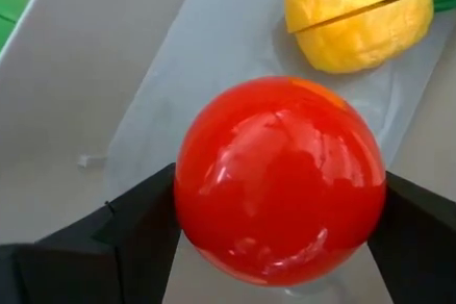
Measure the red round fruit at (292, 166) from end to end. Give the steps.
Real span ≈ 5.2 cm
Endpoints: (200, 252), (354, 110)
Span in the image = √((354 − 200)² + (252 − 110)²) = 209 px
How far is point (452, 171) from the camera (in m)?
0.11
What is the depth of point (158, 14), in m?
0.15
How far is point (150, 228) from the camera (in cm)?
7.3
